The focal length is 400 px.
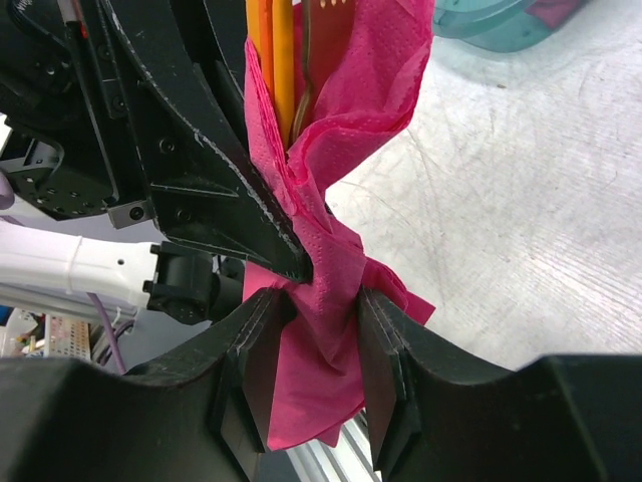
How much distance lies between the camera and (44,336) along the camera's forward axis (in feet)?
2.678

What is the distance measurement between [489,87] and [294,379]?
0.394 meters

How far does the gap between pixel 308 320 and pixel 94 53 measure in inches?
4.78

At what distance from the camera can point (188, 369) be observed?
70 mm

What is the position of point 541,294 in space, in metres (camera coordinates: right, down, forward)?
(0.179, 0.044, 0.316)

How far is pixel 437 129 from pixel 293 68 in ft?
1.245

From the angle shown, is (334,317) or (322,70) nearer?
(322,70)

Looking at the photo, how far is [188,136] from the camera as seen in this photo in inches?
5.35

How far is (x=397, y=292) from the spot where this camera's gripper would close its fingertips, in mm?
33

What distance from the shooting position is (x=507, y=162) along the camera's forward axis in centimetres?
37.7

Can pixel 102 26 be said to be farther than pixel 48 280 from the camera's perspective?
No

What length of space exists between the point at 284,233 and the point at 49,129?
18.7 centimetres

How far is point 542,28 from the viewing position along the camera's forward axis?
0.387m

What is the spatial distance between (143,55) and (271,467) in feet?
1.432

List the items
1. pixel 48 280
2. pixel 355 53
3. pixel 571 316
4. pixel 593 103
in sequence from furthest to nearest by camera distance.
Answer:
pixel 48 280 → pixel 593 103 → pixel 571 316 → pixel 355 53

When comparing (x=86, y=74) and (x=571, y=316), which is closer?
(x=86, y=74)

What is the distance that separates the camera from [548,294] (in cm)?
31.2

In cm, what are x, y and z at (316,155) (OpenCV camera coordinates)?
(-0.1, -2.3, 10.9)

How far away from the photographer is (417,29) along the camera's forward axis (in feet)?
0.321

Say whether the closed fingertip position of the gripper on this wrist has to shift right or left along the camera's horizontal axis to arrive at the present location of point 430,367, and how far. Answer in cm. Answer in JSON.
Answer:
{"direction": "right", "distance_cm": 2.3}

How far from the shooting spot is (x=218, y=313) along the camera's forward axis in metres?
0.505

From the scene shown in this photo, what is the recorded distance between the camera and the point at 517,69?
1.335ft

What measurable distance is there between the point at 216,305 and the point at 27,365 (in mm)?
485

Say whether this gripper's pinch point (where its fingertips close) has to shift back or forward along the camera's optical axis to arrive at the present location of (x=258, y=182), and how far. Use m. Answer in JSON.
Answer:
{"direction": "back", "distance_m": 0.020}

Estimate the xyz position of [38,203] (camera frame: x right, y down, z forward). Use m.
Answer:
(-0.192, -0.025, 0.268)

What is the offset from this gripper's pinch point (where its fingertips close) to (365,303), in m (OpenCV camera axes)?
(0.018, 0.001, -0.025)

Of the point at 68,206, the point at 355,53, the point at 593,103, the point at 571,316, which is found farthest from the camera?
the point at 593,103
